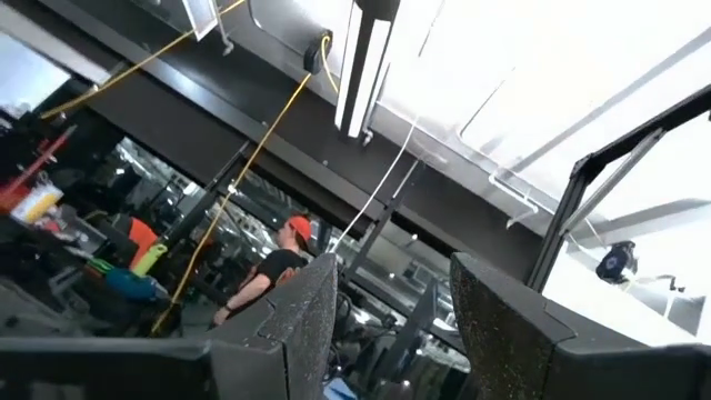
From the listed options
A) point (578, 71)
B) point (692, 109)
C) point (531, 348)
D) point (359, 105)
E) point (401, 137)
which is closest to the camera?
point (531, 348)

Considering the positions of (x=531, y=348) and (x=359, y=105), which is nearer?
(x=531, y=348)

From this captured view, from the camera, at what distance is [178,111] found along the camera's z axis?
12.374ft

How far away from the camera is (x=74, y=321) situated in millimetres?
2782

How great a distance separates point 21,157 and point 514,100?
3.35m

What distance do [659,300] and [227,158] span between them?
427.1 centimetres

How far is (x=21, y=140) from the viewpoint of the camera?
2.03 m

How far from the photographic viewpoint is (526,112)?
2.96m

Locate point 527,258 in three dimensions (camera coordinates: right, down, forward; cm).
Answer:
(197.7, 63.9, 420.4)

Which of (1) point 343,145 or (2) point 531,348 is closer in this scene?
(2) point 531,348

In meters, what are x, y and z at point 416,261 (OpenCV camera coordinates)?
(0.648, 0.652, 4.068)

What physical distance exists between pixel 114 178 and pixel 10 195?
187.5 centimetres

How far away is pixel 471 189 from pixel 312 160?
186.7cm

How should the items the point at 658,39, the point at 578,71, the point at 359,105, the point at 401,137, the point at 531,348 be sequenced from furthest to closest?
1. the point at 401,137
2. the point at 359,105
3. the point at 578,71
4. the point at 658,39
5. the point at 531,348

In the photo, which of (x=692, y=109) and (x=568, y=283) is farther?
(x=568, y=283)

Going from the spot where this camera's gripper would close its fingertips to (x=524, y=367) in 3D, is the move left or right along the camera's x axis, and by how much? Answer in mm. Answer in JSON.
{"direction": "right", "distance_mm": 21}

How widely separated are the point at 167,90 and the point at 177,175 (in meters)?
0.90

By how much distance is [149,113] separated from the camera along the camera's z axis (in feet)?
12.13

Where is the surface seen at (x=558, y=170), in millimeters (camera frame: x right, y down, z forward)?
(1859, -311, 3332)

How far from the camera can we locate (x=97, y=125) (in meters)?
3.56

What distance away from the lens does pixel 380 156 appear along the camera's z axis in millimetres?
4156

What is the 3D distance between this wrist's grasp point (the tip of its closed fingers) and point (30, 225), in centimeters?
256.2

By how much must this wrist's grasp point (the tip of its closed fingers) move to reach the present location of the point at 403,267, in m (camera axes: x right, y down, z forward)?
(0.494, 0.689, 3.917)

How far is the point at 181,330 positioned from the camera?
2673 mm

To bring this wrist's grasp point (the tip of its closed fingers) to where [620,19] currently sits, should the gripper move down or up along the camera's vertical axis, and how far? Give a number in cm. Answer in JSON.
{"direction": "up", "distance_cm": 106.7}

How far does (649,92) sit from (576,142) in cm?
69.4

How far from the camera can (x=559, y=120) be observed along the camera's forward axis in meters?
2.85
